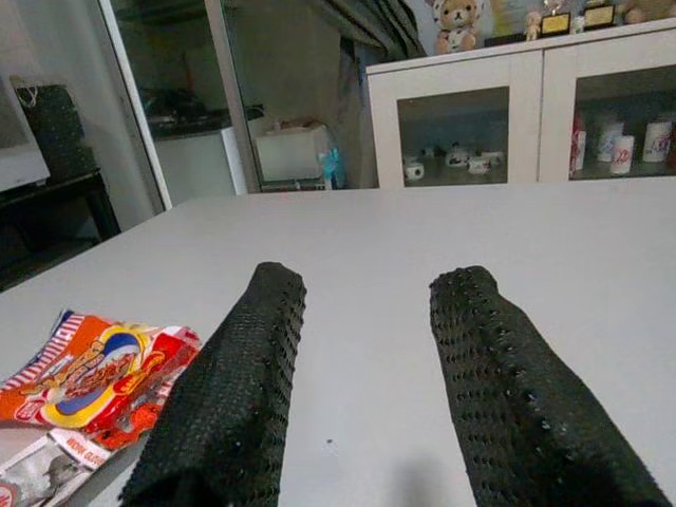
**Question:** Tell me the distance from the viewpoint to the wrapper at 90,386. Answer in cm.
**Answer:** 28.6

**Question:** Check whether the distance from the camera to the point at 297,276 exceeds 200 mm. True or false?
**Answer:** false

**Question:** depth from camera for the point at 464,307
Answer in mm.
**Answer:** 85

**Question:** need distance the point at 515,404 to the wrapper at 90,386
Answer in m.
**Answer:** 0.303

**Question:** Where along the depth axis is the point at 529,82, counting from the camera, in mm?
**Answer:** 863

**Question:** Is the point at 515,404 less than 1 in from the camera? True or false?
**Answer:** false

